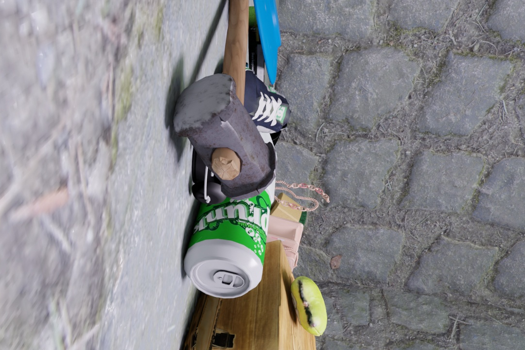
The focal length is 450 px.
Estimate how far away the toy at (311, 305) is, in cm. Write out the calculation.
Edges: (300, 275), (319, 336)
Real size ≈ 9.8 cm
Size in pixels = √((319 - 300)² + (336 - 275)²) = 64 px
Depth = focal length · real size / size in pixels = 450 · 9.8 / 64 = 68.9 cm
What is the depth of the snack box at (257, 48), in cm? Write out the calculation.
Edges: (253, 6), (256, 74)
Real size ≈ 11.9 cm
Size in pixels = √((256 - 253)² + (74 - 6)²) = 68 px
Depth = focal length · real size / size in pixels = 450 · 11.9 / 68 = 78.8 cm
